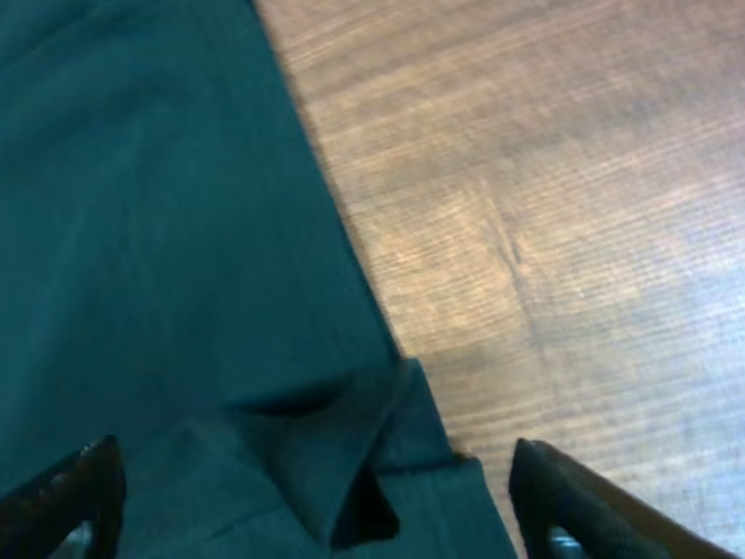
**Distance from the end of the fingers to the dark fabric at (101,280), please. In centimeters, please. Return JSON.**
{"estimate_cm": 13.1}

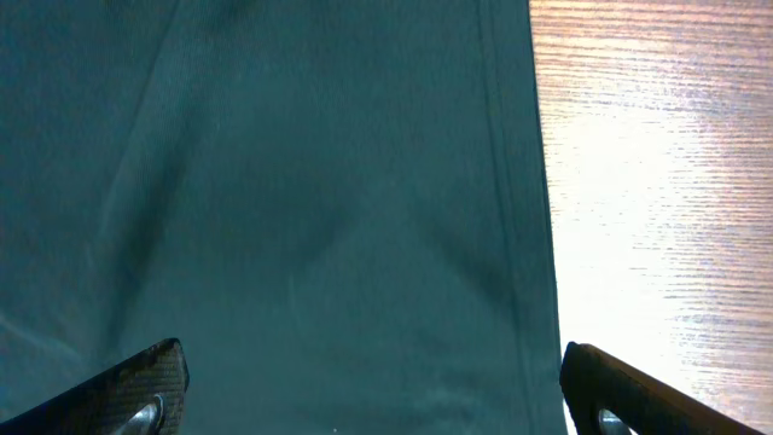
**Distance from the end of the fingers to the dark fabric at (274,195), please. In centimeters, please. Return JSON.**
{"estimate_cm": 11.6}

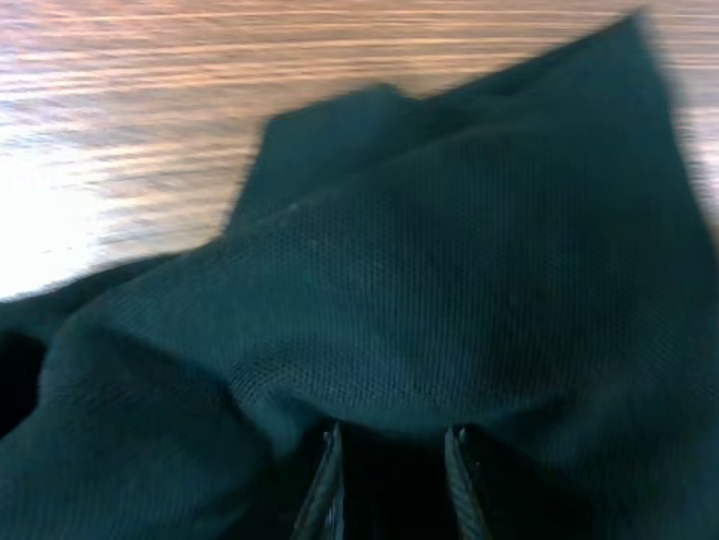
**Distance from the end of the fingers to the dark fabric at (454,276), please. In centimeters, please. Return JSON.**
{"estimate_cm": 3.7}

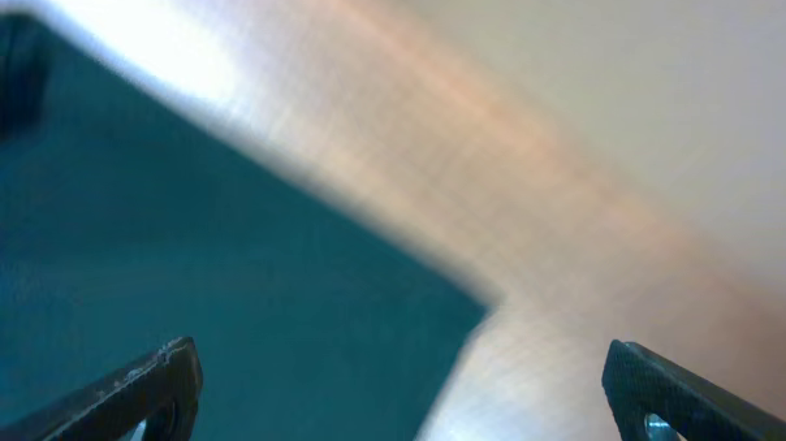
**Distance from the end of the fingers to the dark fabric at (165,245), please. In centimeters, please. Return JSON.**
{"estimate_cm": 20.9}

